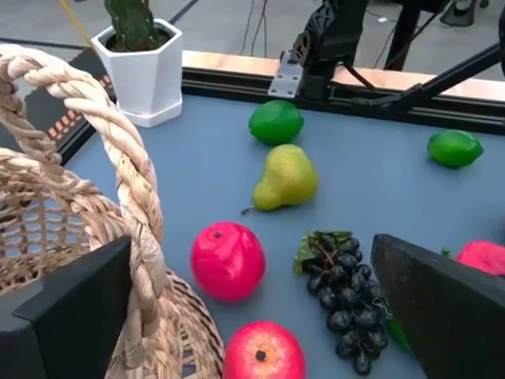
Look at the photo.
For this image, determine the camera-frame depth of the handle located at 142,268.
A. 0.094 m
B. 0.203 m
A
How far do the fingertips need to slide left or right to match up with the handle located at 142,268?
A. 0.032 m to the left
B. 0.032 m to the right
A
